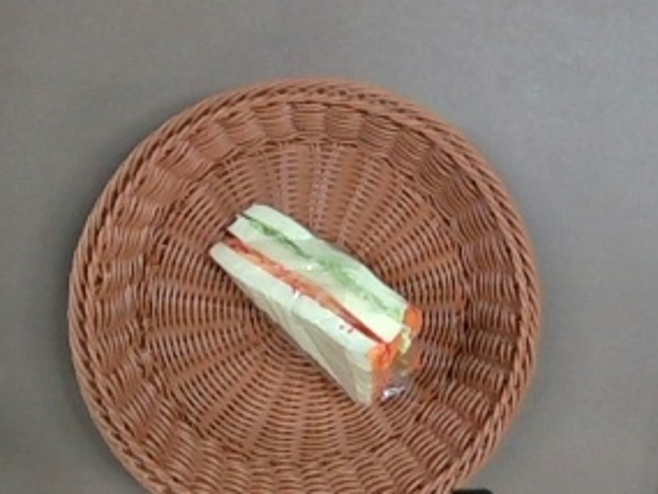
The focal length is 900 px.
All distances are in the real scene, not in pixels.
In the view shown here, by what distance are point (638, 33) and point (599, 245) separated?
0.488 feet

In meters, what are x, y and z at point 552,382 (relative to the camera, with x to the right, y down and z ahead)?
(0.156, 0.094, 0.634)

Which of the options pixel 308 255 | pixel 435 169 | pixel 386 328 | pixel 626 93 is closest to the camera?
pixel 386 328

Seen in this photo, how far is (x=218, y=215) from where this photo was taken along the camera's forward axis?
0.587 m

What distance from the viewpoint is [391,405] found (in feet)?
2.006

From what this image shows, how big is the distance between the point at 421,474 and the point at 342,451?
0.056 meters

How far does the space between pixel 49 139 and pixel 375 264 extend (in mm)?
230

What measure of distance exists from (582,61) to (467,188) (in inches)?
5.15

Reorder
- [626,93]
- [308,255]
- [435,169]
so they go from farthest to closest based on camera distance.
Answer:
[626,93]
[435,169]
[308,255]

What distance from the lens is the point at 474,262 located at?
0.596 meters

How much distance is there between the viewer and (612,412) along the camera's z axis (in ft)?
2.101

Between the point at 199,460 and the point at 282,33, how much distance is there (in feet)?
0.934

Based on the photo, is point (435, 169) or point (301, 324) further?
point (435, 169)

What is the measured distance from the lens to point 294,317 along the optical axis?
51.8 cm

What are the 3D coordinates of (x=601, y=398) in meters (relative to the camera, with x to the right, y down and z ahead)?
(0.192, 0.106, 0.638)

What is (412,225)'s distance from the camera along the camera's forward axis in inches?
23.58

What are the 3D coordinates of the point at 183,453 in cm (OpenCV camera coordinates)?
(-9.4, 13.2, 58.1)

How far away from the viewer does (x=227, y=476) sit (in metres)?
0.586

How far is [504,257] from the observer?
0.573 metres

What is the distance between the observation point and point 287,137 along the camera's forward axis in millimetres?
583

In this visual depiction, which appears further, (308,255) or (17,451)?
(17,451)

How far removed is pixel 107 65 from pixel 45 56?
0.041 meters

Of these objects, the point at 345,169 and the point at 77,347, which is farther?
the point at 345,169
